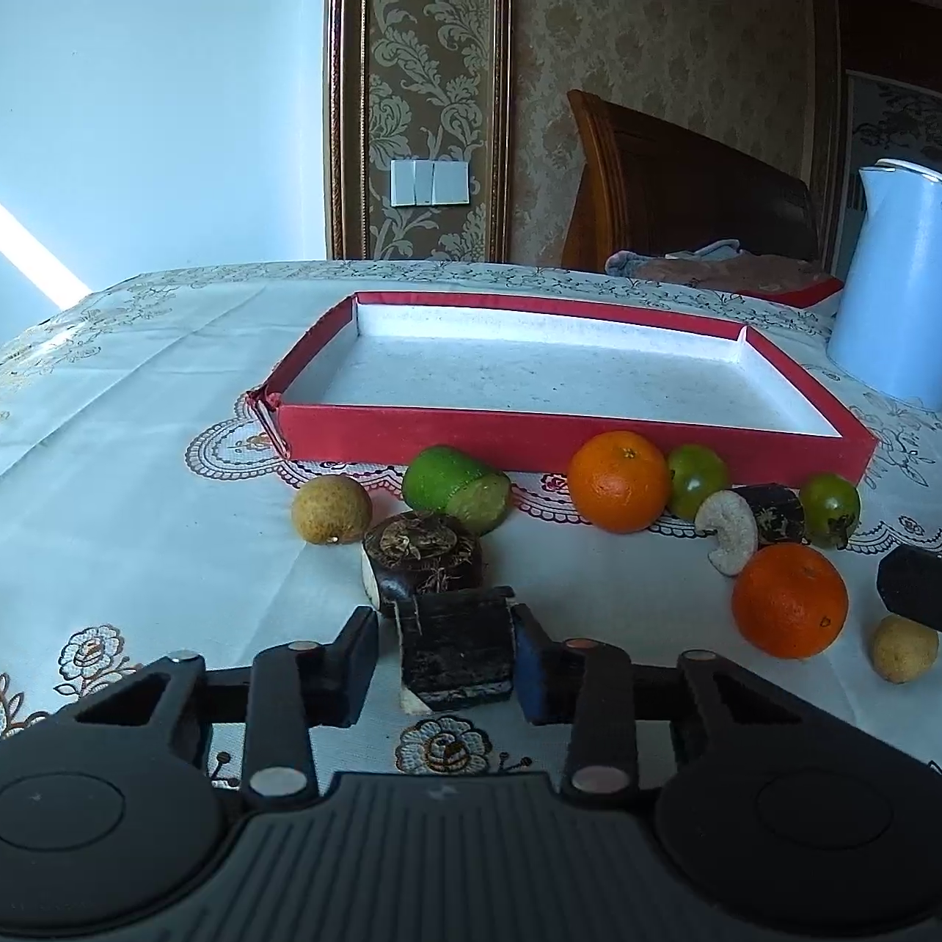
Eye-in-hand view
I want the one farther from the camera, the longan seen at (331, 508) or the red tray seen at (563, 441). -> the red tray
